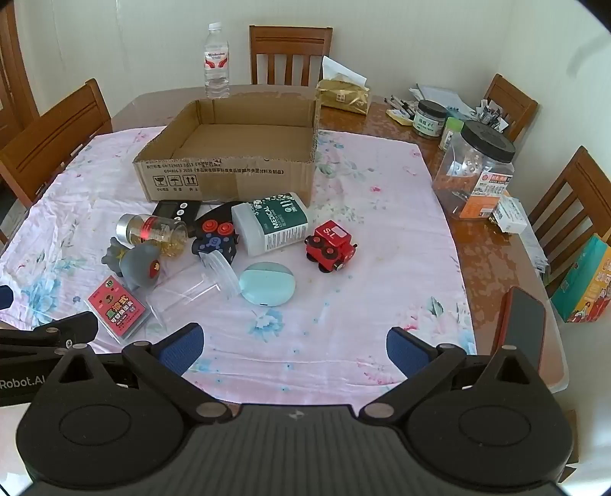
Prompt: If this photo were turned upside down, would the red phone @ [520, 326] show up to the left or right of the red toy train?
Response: left

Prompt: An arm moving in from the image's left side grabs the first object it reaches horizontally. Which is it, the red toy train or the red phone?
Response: the red toy train

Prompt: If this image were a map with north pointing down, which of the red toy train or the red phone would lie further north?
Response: the red phone

